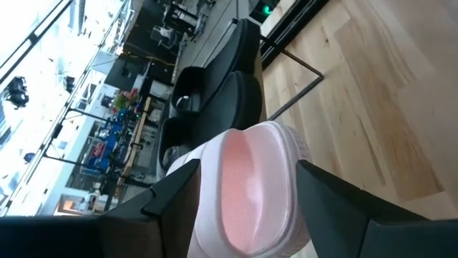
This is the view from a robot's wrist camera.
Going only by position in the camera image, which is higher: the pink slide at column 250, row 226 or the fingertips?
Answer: The fingertips.
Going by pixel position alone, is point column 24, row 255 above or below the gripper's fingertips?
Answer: Below.
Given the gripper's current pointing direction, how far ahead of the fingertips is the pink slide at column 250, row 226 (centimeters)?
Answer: 1.5 centimeters.
